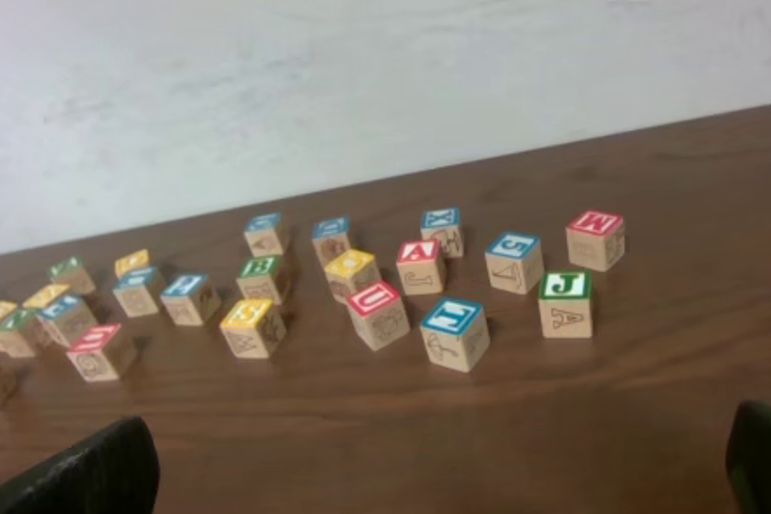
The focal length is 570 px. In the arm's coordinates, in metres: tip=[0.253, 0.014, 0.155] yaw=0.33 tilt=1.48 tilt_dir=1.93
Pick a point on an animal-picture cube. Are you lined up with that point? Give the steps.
Animal-picture cube: pixel (456, 326)
Going straight down, the gripper lands: below the picture
Gap right in the picture ≈ -0.015 m
Gap up in the picture ≈ 0.207 m
Picture right, in the arm's axes = (cos(yaw), sin(yaw)) = (cos(0.33), sin(0.33)) = (0.946, 0.324)
Picture up, in the arm's axes = (-sin(yaw), cos(yaw)) = (-0.324, 0.946)
Move = gap right × picture right + gap up × picture up = -0.015 × (0.946, 0.324) + 0.207 × (-0.324, 0.946) = (-0.081, 0.191) m
Goal = tip + move = (0.253, 0.014) + (-0.081, 0.191) = (0.172, 0.205) m
Length of the move = √((-0.081)² + 0.191²) = 0.207 m
Lined up (within 0.02 m)? 0.207 ≥ 0.02, so no
